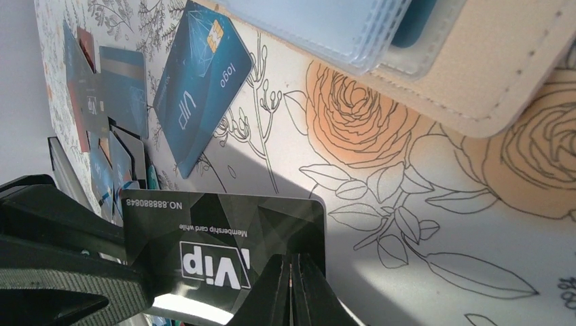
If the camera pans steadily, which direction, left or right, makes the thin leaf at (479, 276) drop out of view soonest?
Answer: left
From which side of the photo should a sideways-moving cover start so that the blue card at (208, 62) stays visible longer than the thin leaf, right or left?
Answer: right
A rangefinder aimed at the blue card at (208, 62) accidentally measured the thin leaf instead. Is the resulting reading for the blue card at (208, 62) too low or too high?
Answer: too low
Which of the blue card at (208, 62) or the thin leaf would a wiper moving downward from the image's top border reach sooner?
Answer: the blue card
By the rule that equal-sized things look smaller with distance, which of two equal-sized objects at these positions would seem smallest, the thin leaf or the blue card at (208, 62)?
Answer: the blue card
